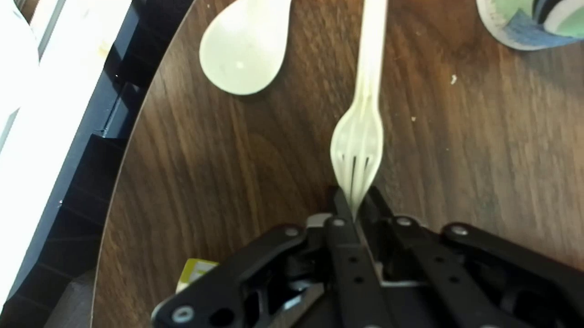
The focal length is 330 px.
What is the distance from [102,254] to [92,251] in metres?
1.217

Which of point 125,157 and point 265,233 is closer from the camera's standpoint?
point 265,233

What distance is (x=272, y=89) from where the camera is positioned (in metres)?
0.169

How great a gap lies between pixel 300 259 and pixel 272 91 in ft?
0.289

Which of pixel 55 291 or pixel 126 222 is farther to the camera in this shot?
pixel 55 291

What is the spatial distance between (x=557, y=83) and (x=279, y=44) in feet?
0.529

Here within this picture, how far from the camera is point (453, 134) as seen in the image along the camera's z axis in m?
0.187

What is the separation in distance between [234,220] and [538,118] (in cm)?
18.1

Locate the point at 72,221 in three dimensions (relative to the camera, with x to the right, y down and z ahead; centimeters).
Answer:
(-76.3, 18.8, 115.0)

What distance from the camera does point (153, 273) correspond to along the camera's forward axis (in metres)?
0.168

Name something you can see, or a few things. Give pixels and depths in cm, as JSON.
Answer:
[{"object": "cup", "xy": [529, 23], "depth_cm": 15.5}, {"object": "fork", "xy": [366, 102], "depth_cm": 16.8}]

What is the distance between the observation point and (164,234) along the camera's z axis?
16.7cm

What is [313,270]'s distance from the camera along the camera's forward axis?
0.403 feet

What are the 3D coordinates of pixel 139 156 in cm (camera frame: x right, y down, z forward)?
(-7.6, -0.5, 16.3)

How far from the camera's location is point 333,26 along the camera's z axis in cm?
17.1

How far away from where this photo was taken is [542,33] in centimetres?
15.6

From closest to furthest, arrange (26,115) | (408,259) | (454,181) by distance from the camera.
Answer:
(408,259), (454,181), (26,115)

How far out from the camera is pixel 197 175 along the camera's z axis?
6.58 inches
